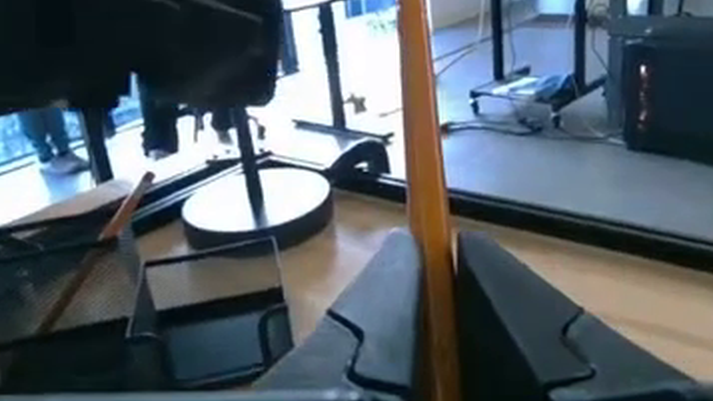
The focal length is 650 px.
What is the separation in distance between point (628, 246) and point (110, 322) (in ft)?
1.366

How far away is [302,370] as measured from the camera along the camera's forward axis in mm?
63

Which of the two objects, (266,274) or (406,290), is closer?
(406,290)

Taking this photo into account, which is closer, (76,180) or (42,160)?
(76,180)

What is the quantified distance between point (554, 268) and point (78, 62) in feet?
1.354

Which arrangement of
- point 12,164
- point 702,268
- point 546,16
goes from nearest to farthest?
point 702,268
point 12,164
point 546,16

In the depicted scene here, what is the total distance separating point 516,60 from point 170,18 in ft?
14.267

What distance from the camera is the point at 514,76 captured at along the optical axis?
396.5 cm

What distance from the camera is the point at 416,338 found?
0.074m

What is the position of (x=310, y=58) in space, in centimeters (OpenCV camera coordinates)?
(-33.4, -104.2, 470.2)

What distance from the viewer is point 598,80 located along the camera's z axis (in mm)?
3705

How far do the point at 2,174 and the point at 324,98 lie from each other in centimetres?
188.9

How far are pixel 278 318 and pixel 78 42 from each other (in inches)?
12.14

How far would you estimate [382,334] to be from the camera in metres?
0.071

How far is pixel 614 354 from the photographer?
6.6 centimetres

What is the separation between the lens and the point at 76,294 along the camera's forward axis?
18.37 inches

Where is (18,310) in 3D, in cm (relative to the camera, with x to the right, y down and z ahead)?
(-23.2, 7.5, 45.9)

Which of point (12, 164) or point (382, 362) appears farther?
point (12, 164)

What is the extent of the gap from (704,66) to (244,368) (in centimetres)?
288.2

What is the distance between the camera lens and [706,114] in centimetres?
281.6

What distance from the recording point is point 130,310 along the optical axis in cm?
48.9

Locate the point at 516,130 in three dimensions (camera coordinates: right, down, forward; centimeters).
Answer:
(87.4, -38.4, 350.0)

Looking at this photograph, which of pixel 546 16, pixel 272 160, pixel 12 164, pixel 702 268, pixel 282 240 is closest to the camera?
pixel 702 268
